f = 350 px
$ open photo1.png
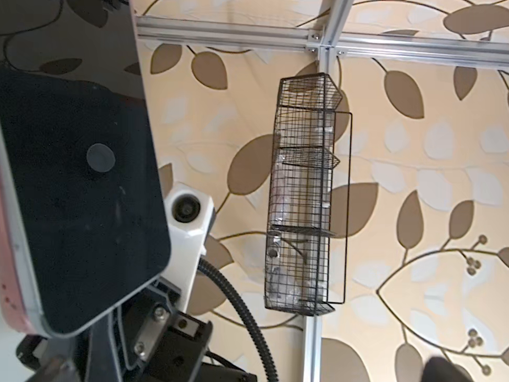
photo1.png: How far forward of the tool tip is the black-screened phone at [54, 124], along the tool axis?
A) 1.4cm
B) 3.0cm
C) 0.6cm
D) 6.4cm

D)

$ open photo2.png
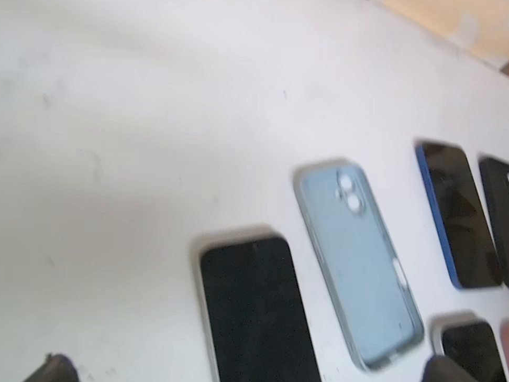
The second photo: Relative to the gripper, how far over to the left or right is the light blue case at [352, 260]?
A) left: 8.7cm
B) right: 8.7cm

B)

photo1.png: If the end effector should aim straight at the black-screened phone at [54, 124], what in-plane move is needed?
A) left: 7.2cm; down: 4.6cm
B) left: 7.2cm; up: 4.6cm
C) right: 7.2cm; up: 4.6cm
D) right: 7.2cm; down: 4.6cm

B)

